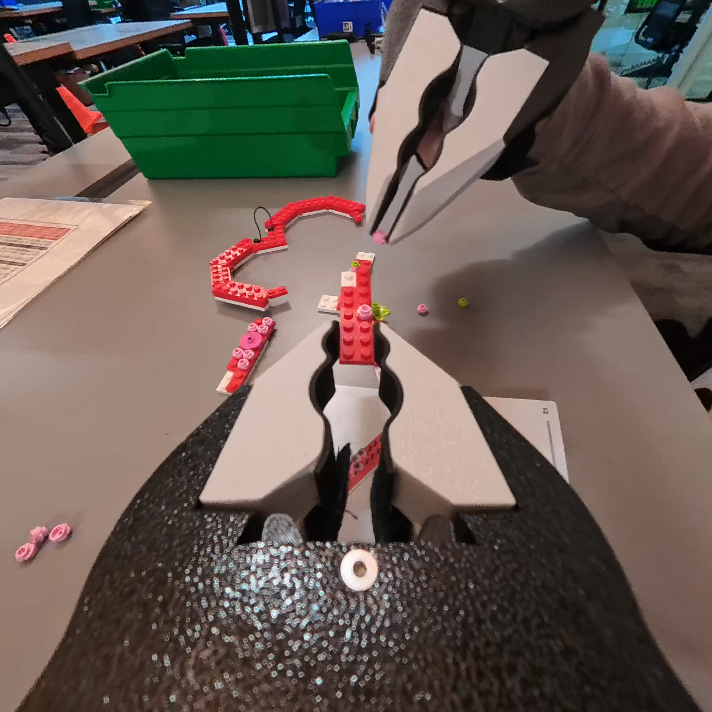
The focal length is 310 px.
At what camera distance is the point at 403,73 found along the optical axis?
0.14 metres

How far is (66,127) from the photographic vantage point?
1.77 m

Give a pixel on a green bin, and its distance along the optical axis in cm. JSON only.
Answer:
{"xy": [227, 109], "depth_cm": 34.4}

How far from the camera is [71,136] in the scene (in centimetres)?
180.1

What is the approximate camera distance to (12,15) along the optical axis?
335.9cm

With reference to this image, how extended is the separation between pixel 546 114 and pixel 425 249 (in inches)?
6.19

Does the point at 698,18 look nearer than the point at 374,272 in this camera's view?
No

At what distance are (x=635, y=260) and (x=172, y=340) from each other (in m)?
1.90

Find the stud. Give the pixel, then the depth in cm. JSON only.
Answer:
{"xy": [379, 237], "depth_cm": 14.7}

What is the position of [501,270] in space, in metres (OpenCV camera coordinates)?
(0.127, -0.075, 0.270)

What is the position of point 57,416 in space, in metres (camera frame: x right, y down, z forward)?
(-0.192, 0.038, 0.197)

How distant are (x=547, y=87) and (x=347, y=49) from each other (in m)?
0.46

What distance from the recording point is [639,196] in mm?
248

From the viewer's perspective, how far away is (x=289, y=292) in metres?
0.26

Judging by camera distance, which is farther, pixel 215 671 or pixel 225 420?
pixel 225 420

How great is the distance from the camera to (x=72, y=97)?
8.465ft

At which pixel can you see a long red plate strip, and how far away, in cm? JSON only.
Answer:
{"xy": [356, 341], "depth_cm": 14.3}

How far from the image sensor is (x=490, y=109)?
136mm

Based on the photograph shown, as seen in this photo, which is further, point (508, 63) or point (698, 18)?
point (698, 18)

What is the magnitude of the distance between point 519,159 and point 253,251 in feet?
0.74
